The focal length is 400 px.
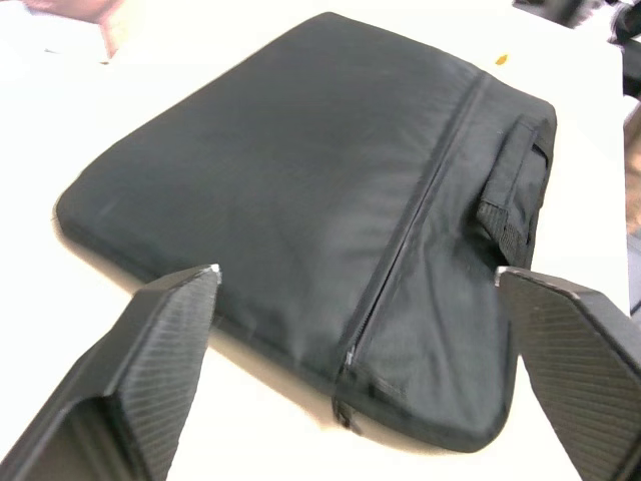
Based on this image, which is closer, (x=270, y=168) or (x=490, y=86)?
(x=270, y=168)

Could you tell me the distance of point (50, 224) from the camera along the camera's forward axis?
256mm

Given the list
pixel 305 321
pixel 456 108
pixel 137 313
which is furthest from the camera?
pixel 456 108

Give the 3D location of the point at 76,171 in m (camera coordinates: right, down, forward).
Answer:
(-0.182, -0.049, 0.287)

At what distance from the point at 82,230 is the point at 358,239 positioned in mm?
169

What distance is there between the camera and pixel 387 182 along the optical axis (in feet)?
0.921

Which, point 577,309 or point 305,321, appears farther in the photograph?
point 305,321

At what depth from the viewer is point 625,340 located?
0.205 feet

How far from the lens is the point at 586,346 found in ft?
0.225

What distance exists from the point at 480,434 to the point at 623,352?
0.169 m

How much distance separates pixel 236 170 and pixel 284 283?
0.093m

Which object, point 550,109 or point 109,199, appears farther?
point 550,109

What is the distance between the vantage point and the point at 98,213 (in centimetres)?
24.4

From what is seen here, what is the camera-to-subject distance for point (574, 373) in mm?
73

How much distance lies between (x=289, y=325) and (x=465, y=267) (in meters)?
0.125

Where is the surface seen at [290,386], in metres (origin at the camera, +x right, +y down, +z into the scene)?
(-0.018, 0.077, 0.207)

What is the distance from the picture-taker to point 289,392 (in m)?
0.204

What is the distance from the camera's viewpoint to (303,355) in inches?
8.07

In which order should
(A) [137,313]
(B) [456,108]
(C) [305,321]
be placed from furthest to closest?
1. (B) [456,108]
2. (C) [305,321]
3. (A) [137,313]

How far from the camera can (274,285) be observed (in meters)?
0.221

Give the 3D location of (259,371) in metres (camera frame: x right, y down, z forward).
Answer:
(-0.034, 0.070, 0.209)

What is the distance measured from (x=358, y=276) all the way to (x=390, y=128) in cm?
14.8

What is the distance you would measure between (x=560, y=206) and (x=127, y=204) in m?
0.331
